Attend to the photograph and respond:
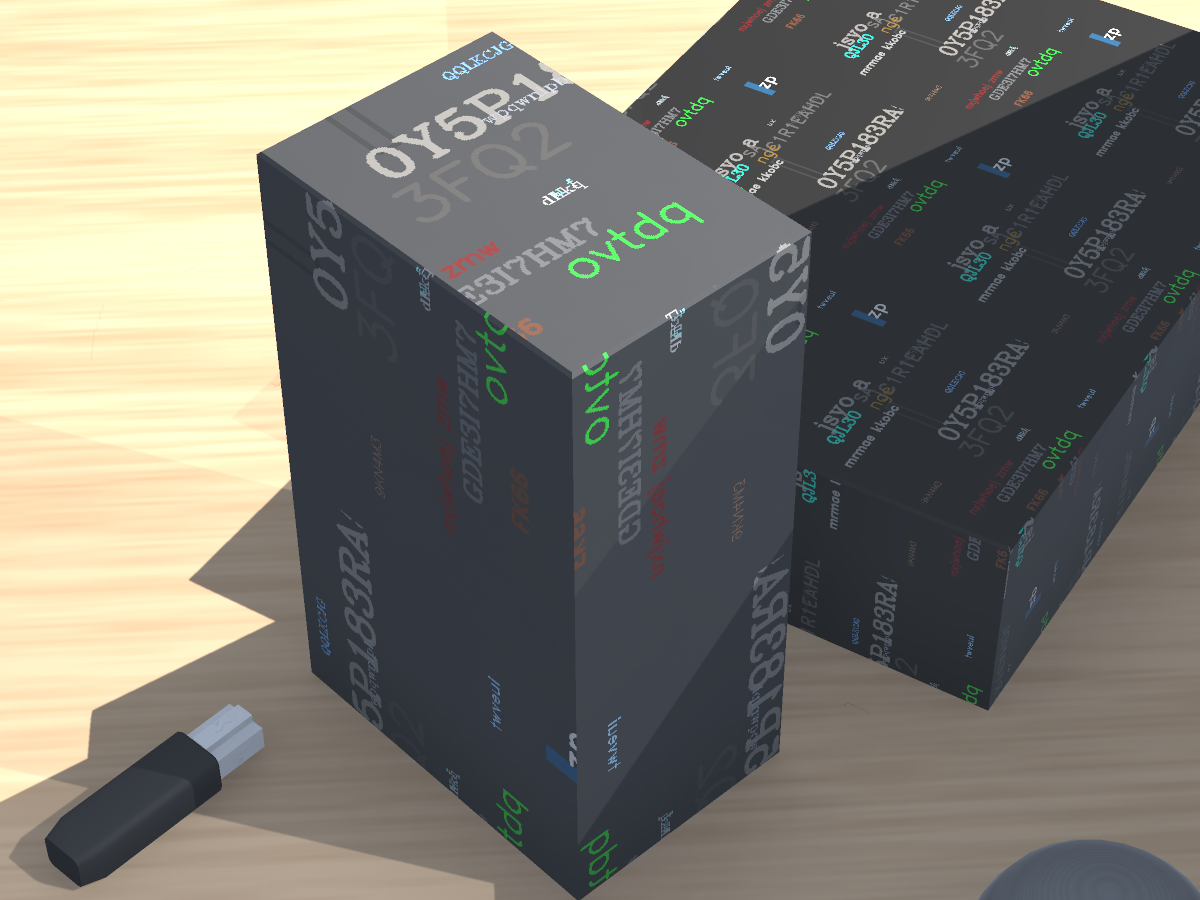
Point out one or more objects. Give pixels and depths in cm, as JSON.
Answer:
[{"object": "plug", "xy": [151, 796], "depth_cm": 64.6}]

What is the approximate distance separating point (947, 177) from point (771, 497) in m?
0.172

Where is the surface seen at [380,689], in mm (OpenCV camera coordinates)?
(-52, 57, 663)

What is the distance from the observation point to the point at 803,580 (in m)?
0.688

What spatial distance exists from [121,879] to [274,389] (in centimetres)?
17.1

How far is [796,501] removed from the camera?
67.2 centimetres

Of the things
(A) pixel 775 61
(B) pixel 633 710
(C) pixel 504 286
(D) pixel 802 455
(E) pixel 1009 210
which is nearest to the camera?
(C) pixel 504 286

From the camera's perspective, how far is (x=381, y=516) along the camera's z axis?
0.618 metres

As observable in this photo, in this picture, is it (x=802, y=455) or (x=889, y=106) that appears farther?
(x=889, y=106)

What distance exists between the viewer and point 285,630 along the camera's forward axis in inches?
27.59

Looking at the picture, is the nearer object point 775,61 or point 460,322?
point 460,322

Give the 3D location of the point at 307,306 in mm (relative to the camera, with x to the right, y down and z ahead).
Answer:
(-63, -31, 597)

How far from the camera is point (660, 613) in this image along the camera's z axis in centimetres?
59.7

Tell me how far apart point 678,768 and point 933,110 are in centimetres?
22.3

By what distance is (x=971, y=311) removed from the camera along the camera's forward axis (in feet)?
2.311

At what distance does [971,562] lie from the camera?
2.137ft

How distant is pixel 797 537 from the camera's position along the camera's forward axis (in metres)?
0.679

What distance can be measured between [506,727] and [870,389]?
131 mm
